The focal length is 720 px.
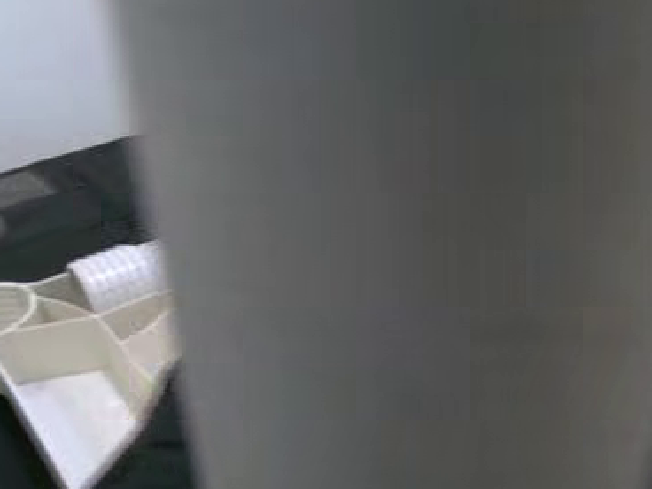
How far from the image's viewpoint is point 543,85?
44 millimetres

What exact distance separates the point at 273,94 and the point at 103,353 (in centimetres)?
36.7

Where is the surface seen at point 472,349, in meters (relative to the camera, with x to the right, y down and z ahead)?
(0.011, 0.008, 0.052)

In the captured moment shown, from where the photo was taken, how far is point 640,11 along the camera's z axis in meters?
0.042

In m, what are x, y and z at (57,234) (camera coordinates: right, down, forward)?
(-0.210, -0.007, 0.571)

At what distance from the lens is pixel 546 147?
45 mm

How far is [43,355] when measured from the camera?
379 mm

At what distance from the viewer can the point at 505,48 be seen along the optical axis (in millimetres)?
43

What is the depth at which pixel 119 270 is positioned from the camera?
42.6 centimetres

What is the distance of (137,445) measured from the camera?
7.3 centimetres

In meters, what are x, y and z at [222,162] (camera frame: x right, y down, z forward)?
(-0.007, -0.006, 0.051)

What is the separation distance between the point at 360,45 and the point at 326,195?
10 millimetres

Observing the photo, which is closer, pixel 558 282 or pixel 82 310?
pixel 558 282

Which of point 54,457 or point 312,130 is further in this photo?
point 54,457

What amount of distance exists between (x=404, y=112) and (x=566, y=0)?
0.45 inches

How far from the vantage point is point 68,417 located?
0.360 metres

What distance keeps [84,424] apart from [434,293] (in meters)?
0.340

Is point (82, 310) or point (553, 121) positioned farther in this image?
point (82, 310)

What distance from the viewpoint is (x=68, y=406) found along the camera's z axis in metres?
0.366
